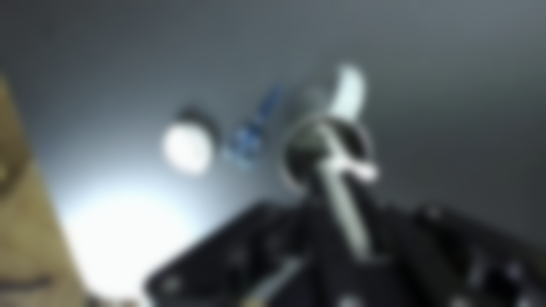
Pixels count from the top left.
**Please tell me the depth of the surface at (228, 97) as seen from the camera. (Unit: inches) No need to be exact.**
21 inches

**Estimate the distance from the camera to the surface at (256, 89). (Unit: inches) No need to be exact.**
20 inches

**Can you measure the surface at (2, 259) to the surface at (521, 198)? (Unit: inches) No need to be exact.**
93 inches

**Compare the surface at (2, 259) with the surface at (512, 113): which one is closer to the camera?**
the surface at (512, 113)

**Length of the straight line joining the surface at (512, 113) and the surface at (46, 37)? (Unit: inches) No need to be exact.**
30 inches

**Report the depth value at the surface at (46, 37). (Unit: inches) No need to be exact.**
20 inches

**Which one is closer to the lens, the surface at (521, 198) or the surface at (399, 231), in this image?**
the surface at (399, 231)

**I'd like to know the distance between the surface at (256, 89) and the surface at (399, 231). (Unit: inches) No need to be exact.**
17 inches

